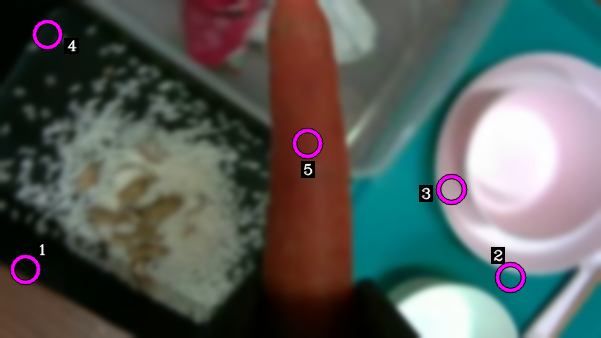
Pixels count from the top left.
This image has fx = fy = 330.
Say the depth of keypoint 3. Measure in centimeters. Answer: 27.6
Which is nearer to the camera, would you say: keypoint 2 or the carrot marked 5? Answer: carrot marked 5
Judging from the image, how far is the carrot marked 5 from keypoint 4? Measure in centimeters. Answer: 28.8
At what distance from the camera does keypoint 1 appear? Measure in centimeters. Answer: 27.3
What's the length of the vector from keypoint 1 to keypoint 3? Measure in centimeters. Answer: 35.9
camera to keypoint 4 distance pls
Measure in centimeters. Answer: 26.7
